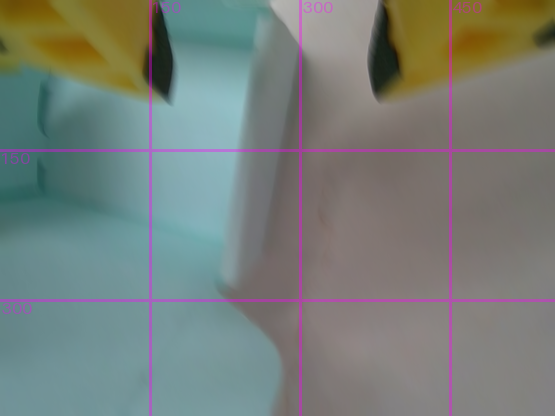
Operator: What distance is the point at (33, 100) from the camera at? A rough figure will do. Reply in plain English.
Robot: The depth is 190 mm.
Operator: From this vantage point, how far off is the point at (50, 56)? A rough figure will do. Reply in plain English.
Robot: Roughly 67 mm from the viewpoint.
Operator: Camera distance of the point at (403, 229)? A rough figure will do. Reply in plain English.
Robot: Close to 152 mm.
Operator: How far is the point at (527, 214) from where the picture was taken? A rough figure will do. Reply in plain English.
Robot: 138 mm.
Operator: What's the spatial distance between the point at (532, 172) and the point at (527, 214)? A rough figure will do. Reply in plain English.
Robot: Around 17 mm, point to point.
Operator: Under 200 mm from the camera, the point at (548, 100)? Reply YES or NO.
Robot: YES
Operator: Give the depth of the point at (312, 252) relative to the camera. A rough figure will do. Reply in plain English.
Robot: Maybe 166 mm.
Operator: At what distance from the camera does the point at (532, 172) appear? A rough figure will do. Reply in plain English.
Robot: 135 mm, roughly.
